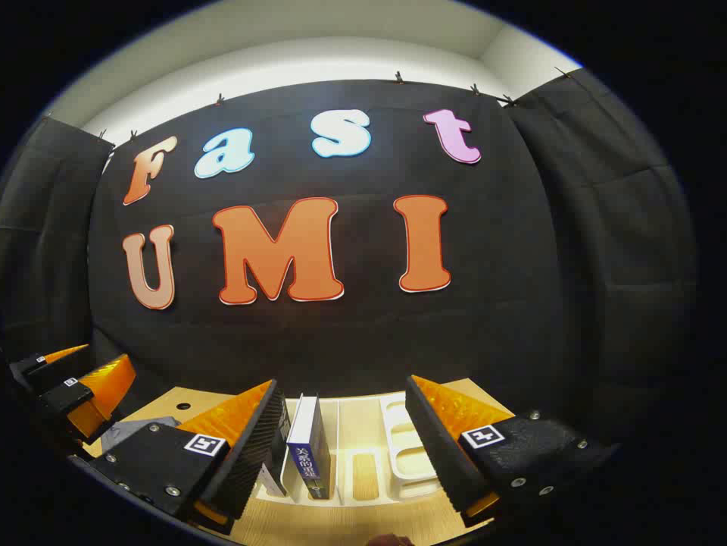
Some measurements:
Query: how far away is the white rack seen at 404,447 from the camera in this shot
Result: 27.1 cm
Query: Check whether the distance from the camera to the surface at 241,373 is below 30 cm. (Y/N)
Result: N
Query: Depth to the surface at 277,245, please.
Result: 60.7 cm
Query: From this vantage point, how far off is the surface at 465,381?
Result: 66.7 cm
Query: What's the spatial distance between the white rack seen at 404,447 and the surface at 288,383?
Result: 49.2 cm
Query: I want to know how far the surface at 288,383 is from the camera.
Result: 65.1 cm
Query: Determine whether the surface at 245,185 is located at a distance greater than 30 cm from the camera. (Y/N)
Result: Y
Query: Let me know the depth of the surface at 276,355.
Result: 63.8 cm
